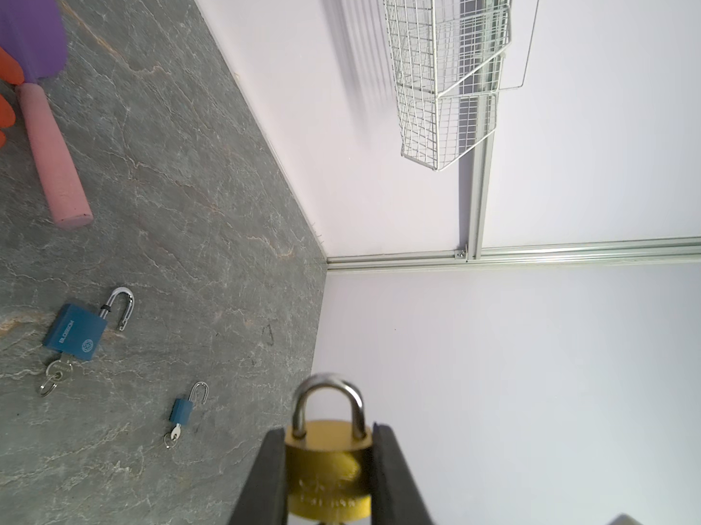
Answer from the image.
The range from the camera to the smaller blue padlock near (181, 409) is 36.1 cm.
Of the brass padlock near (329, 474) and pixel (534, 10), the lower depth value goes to the brass padlock near (329, 474).
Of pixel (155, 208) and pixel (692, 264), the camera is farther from pixel (692, 264).
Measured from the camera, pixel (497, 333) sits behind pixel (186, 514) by 41.1 cm.
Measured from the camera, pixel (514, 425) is 68.7 cm away.
